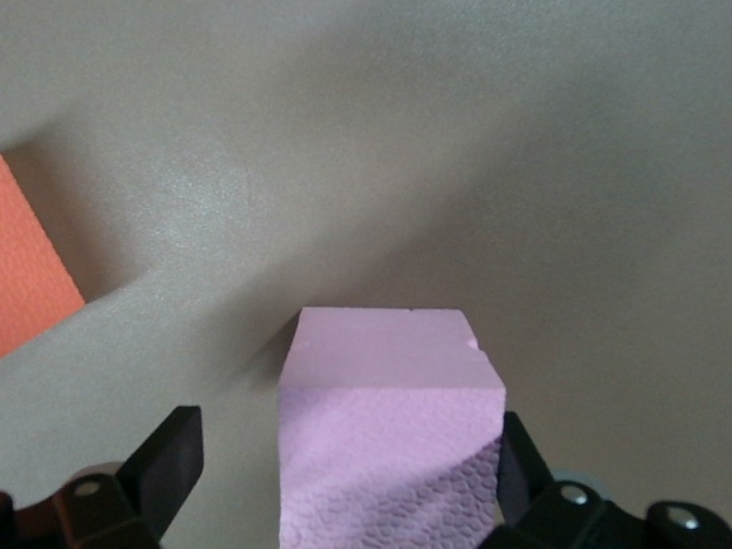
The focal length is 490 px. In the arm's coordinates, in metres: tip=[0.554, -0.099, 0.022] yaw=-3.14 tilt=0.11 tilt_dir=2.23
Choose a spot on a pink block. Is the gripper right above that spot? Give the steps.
Pink block: at (393, 427)
Where the gripper would land: (346, 435)
Offset right in the image ≈ 0.013 m
Offset up in the image ≈ 0.022 m
Image right, in the arm's axes = (cos(yaw), sin(yaw)) = (cos(-3.14), sin(-3.14)) = (-1.000, -0.002)
Image up, in the arm's axes = (-sin(yaw), cos(yaw)) = (0.002, -1.000)
Move = offset right × image right + offset up × image up = 0.013 × (-1.000, -0.002) + 0.022 × (0.002, -1.000) = (-0.013, -0.022) m
Goal = tip + move = (0.554, -0.099) + (-0.013, -0.022) = (0.541, -0.121) m
Distance to move = √((-0.013)² + (-0.022)²) = 0.026 m
Lined up (within 0.02 m)? 0.026 ≥ 0.02, so no
